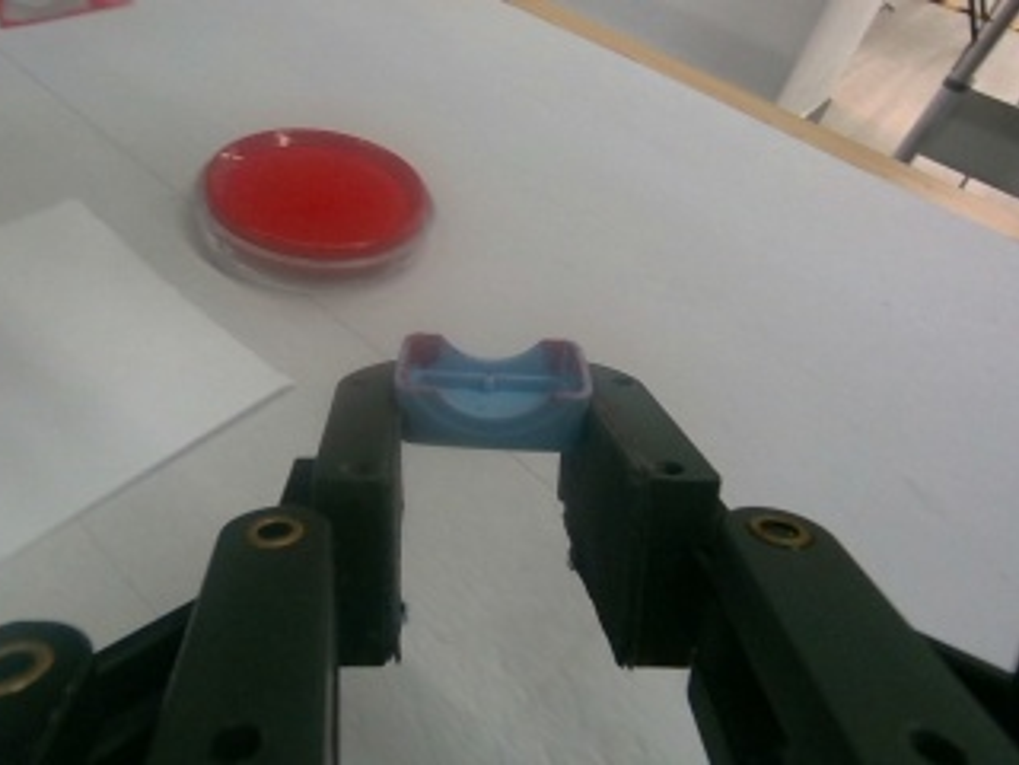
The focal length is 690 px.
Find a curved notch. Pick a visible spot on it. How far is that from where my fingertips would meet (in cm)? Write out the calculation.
Where the fingertips would meet: at (477, 422), depth ≈ 11.2 cm
Curved notch: at (488, 390), depth ≈ 8.3 cm
Forward = object depth - fingertip depth = 8.3 - 11.2 = -2.9 cm
Right of the fingertips ≈ -0.1 cm
Down from the fingertips ≈ -0.5 cm
Distance = √(forward² + right² + down²) = √((-2.9)² + (-0.1)² + (-0.5)²) = 2.9 cm
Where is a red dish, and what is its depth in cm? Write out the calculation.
Pixel: (313, 192)
Opposite edges: (202, 202), (431, 202)
Apparent size = 431 - 202 = 229 px
Real size ≈ 7.5 cm
Depth = focal length · real size / apparent size = 690 · 7.5 / 229 = 22.6 cm
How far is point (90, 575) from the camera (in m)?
0.145
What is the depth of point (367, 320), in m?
0.214
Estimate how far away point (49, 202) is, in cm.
22.8
